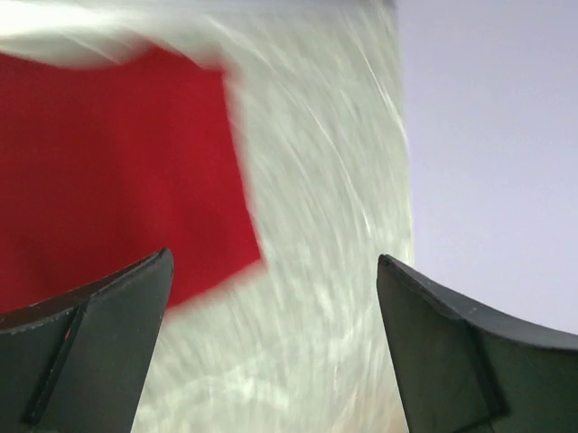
Q: Moving forward 0.3 meters along where it's aimed, does the hand stay short of the red cloth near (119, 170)? Yes or no?
A: No.
Q: L/R offset to the red cloth from the tips?
A: Left: 0.128 meters.
